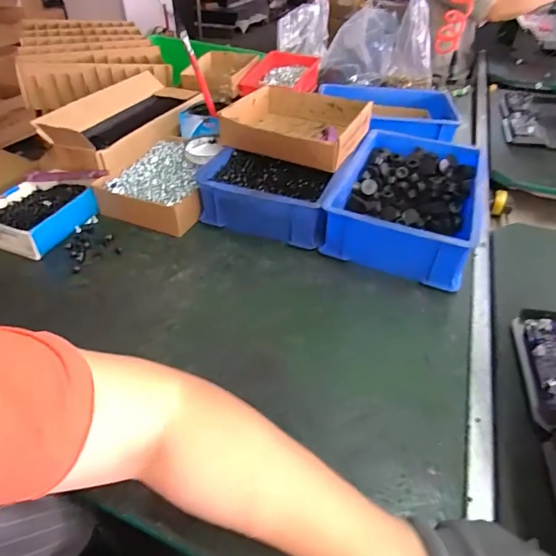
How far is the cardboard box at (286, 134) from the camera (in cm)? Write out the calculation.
Edges: (219, 113), (362, 140)
Physical size parallel to the image plane ≈ 25.7 cm
Size in the image = √((362 - 219)² + (140 - 113)²) = 146 px
Focal length ≈ 400 px
Distance = focal length · physical size / size in the image = 400 · 25.7 / 146 = 70.4 cm
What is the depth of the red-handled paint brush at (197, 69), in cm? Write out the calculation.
Edges: (180, 27), (215, 118)
Physical size parallel to the image plane ≈ 17.1 cm
Size in the image = √((215 - 180)² + (118 - 27)²) = 97 px
Distance = focal length · physical size / size in the image = 400 · 17.1 / 97 = 70.5 cm
